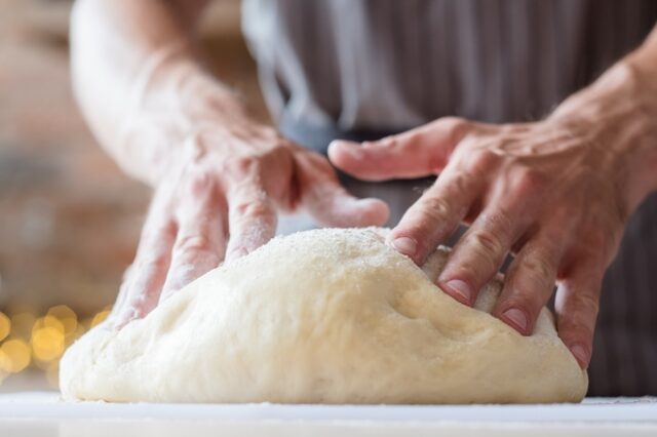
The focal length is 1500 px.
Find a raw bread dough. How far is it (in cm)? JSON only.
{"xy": [323, 335], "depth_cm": 77.0}
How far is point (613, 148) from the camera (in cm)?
99.7
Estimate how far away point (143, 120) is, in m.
1.113
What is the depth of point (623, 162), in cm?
99.8
